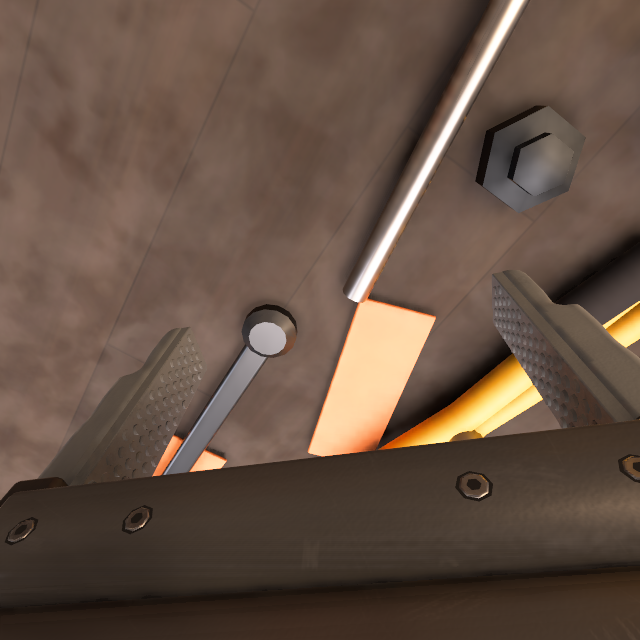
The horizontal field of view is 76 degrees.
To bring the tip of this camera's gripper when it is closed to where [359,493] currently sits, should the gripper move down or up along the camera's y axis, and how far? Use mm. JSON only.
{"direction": "down", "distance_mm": 23}

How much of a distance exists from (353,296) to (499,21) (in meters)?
0.14

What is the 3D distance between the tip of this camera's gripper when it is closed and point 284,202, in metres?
0.11

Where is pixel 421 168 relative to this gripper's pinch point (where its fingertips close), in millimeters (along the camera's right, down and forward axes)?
(43, -76, 48)

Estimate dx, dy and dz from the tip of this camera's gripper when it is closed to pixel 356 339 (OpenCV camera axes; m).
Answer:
(0.017, 0.011, 0.113)

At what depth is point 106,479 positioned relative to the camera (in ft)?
0.32

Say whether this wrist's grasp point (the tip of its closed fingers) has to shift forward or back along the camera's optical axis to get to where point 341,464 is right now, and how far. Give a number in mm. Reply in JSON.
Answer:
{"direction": "back", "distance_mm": 89}

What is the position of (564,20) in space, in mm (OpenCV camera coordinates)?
(112, -137, 186)

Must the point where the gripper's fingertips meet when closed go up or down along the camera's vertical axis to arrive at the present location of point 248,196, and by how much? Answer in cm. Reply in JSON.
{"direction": "up", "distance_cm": 7.2}

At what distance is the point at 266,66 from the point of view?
0.20 meters

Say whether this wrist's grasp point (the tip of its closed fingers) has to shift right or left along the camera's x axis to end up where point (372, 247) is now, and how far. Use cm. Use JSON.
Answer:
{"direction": "right", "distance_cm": 2.2}

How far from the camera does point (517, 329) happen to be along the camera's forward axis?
120 millimetres

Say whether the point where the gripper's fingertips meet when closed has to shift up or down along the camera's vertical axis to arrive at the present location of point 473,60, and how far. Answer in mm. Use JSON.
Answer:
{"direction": "up", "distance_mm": 114}

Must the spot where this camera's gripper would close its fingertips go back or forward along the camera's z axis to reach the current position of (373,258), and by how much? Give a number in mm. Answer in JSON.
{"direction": "forward", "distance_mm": 75}

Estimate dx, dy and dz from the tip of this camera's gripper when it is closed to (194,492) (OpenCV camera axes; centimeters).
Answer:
(-2.7, 2.6, -8.7)

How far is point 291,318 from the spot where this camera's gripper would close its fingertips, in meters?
0.11

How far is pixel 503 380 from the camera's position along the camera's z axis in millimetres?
249

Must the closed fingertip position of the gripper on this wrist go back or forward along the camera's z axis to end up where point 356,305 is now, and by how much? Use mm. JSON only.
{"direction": "forward", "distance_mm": 108}
